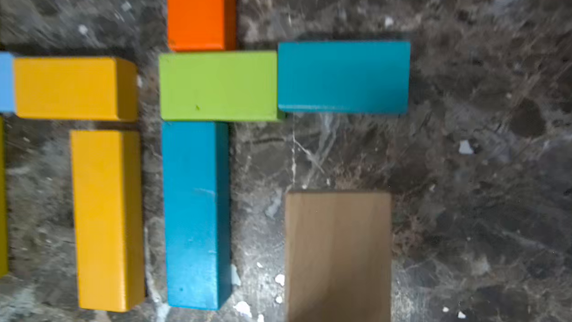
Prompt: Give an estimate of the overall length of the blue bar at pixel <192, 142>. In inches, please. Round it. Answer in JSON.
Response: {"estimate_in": 4}

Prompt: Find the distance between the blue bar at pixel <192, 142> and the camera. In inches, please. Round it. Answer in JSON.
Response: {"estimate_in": 6}

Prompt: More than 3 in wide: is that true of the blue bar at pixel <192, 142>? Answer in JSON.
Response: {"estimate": false}

